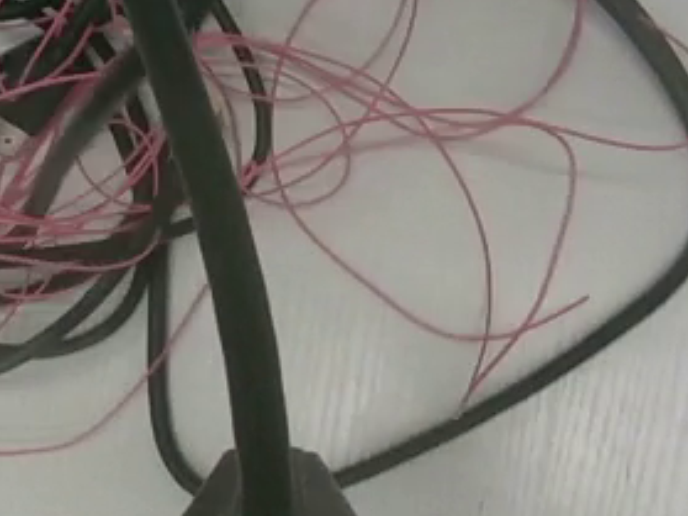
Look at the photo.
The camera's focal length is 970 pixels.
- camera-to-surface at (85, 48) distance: 34.0 cm.
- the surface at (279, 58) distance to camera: 34.9 cm.
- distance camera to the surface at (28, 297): 32.6 cm.
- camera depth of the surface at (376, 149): 33.9 cm.
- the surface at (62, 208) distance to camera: 34.1 cm.
